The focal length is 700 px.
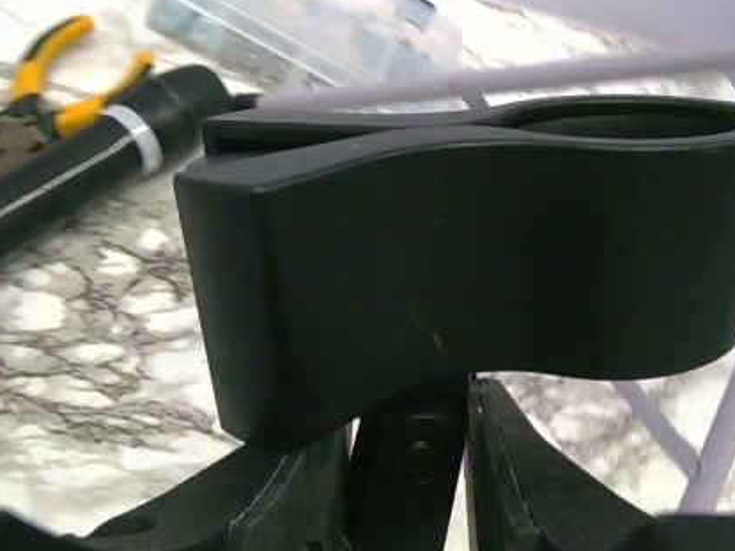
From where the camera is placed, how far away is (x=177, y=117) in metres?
0.379

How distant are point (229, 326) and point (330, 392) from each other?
1.7 centimetres

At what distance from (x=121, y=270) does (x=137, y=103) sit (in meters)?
0.086

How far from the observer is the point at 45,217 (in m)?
0.329

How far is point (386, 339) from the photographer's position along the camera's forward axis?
0.104 meters

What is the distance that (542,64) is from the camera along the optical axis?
0.333 m

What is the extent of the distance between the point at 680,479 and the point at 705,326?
37.3 centimetres

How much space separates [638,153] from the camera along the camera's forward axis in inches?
3.78

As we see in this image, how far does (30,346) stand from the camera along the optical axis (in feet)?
1.039

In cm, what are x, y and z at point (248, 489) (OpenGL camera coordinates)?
(-1.5, -2.7, -8.6)

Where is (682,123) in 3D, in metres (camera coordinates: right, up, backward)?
(0.055, 0.027, -0.116)

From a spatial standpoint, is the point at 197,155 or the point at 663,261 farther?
the point at 197,155

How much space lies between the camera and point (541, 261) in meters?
0.103

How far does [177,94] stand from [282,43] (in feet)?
0.379

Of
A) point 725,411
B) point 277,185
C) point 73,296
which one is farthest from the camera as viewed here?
point 73,296

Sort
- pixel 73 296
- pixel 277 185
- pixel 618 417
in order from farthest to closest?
pixel 618 417
pixel 73 296
pixel 277 185

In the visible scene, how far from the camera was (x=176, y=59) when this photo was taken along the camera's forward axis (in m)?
0.456

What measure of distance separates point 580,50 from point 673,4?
166 millimetres

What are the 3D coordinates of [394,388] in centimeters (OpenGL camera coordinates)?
(0.4, -1.8, -10.7)

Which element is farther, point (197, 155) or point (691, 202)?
point (197, 155)

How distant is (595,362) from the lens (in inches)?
4.25

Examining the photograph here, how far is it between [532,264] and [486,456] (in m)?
0.029
